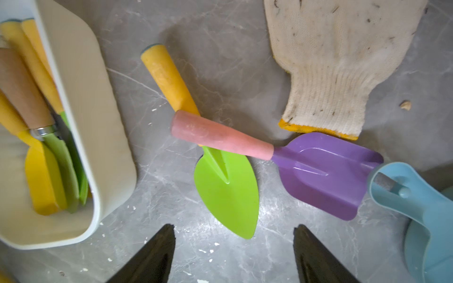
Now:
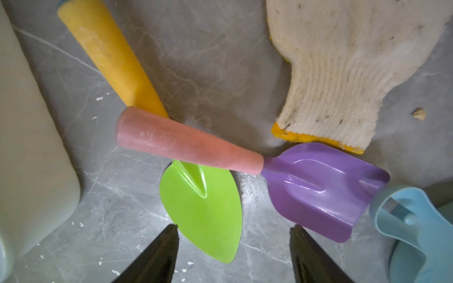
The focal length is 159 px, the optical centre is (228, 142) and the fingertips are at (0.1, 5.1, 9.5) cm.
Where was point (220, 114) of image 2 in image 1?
[239, 115]
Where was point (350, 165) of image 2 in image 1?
[348, 150]
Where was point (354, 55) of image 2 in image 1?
[339, 63]
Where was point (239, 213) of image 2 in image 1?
[256, 197]
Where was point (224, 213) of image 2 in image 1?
[244, 196]
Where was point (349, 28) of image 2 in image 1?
[333, 44]
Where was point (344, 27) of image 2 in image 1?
[329, 45]
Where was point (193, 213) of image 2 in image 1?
[220, 196]
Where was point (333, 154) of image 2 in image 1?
[332, 142]
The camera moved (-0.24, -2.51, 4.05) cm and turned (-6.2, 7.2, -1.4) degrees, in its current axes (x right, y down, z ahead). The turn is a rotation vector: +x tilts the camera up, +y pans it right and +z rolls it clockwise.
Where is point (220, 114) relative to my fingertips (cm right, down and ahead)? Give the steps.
Same point in image 1: (239, 115)
Lens distortion: small
Corrected for the turn = (239, 115) rotated by (6.2, -7.2, 1.4) degrees = (220, 97)
Shift in y = 97 - 114 = -17 px
Pixels from centre = 97 - 142 = -45 px
Depth = (focal length * move down - pixels from centre * move ahead) / shift = (159 * (-2.51) - (-45) * 4.05) / (-17) = (-399.09 - (-182.25)) / (-17) = -216.84 / (-17) = 12.8 cm
Right of the camera ≈ -0.6 cm
Down from the camera ≈ -2.1 cm
From the fingertips = (right, down, depth) - fingertips = (-0.6, -2.1, 12.8) - (0.1, 5.1, 9.5) = (-0.7, -7.2, 3.3) cm
If I closed now, would that point be between the fingertips? no
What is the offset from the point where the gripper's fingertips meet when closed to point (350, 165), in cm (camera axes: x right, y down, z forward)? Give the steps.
Same point in image 1: (348, 150)
Lens distortion: small
Corrected for the turn = (348, 150) rotated by (6.2, -7.2, 1.4) degrees = (319, 135)
Shift in x = 319 - 350 = -31 px
Pixels from centre = 319 - 228 = 91 px
Depth = (focal length * move right - pixels from centre * move ahead) / shift = (159 * (-0.24) - 91 * 4.05) / (-31) = (-38.16 - 368.55) / (-31) = -406.71 / (-31) = 13.1 cm
Right of the camera = (x - centre x) * depth / focal length = (350 - 228) * 13.1 / 159 = 10.1 cm
Down from the camera = (y - centre y) * depth / focal length = (165 - 142) * 13.1 / 159 = 1.9 cm
From the fingertips = (right, down, depth) - fingertips = (10.1, 1.9, 13.1) - (0.1, 5.1, 9.5) = (10.0, -3.2, 3.6) cm
If I closed now, would that point be between the fingertips? no
